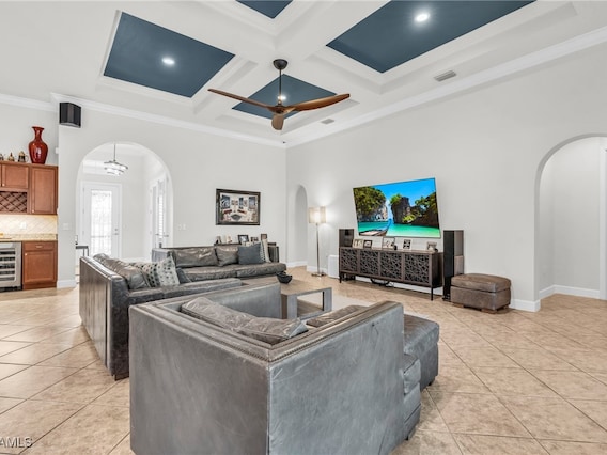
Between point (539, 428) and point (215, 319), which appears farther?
point (539, 428)

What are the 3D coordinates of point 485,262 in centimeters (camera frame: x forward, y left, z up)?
(498, -278, -53)

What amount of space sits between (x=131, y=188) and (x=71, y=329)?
7.30m

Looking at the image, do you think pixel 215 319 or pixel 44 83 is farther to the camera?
pixel 44 83

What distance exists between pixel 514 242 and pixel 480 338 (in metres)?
1.92

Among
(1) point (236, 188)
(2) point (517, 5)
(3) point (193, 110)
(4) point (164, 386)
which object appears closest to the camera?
(4) point (164, 386)

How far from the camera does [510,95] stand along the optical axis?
15.5ft

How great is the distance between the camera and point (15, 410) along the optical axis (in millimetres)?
2082

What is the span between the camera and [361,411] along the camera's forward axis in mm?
1333

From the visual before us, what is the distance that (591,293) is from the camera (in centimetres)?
527

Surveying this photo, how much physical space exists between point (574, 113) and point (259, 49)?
4.10 metres

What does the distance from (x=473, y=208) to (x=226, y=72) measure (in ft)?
14.6

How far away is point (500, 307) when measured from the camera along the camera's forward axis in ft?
14.7

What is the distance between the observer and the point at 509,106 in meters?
4.72

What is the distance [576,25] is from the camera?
3.73 m

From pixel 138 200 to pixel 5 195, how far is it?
14.4 feet

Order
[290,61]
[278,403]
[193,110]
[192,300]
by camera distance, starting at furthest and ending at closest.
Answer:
[193,110], [290,61], [192,300], [278,403]

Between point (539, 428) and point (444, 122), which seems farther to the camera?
point (444, 122)

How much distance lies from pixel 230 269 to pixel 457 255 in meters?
3.62

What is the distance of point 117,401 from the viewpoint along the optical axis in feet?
7.25

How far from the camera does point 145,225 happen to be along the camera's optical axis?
10.2 meters

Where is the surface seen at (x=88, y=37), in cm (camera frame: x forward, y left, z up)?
(401, 269, 237)

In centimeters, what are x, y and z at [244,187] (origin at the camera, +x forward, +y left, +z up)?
(813, 150, 101)
